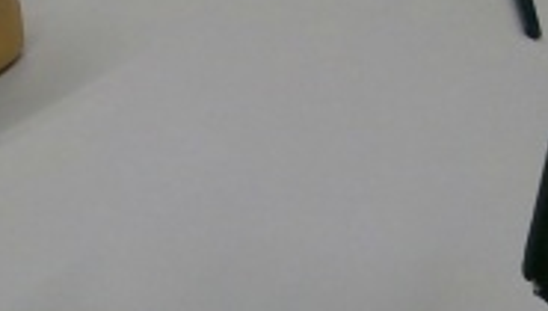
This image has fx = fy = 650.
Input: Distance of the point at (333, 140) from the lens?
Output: 22.0 centimetres
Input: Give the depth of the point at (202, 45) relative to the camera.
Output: 26.7 centimetres
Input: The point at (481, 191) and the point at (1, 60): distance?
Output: 17.8 centimetres
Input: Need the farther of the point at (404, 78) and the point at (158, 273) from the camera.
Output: the point at (404, 78)
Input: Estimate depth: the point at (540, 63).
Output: 26.1 centimetres
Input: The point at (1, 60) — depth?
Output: 24.0 centimetres
